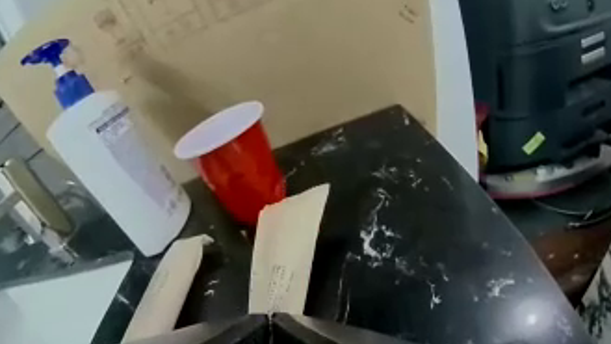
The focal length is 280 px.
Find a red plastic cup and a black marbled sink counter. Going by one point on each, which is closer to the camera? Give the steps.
Red plastic cup: pixel (236, 162), depth ~ 18.7 cm
Black marbled sink counter: pixel (431, 238), depth ~ 14.7 cm
Comparison: 14.7 < 18.7
Answer: black marbled sink counter
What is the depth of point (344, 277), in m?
0.154
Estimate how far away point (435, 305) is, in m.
0.119
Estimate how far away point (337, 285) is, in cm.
15.2
